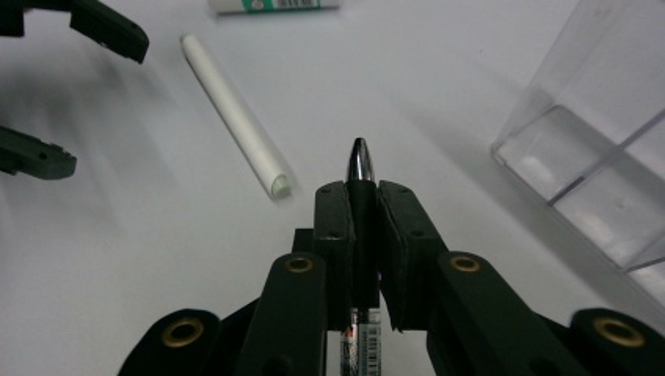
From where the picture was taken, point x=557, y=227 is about 16.8 centimeters away.
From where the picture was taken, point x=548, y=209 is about 17.3 centimeters away.
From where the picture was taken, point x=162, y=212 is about 18.8 centimeters away.
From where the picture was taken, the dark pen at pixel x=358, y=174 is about 9.7 centimeters away.
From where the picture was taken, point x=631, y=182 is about 17.4 centimeters away.
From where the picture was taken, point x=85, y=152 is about 21.1 centimeters away.
